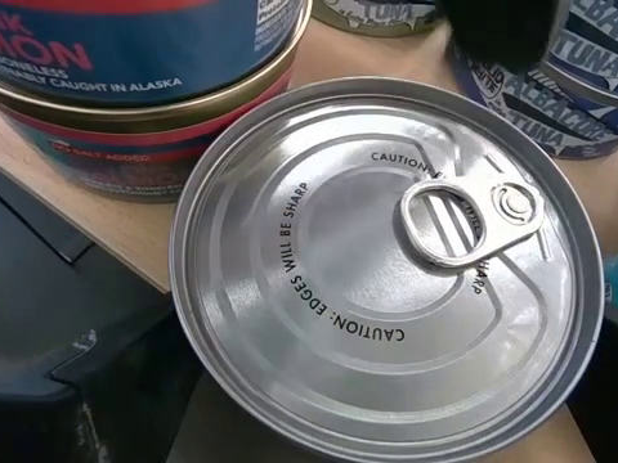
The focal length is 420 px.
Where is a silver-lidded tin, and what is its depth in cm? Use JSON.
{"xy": [389, 263], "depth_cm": 7.8}
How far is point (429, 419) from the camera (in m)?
0.068
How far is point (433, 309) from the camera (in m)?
0.075
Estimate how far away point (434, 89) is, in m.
0.096
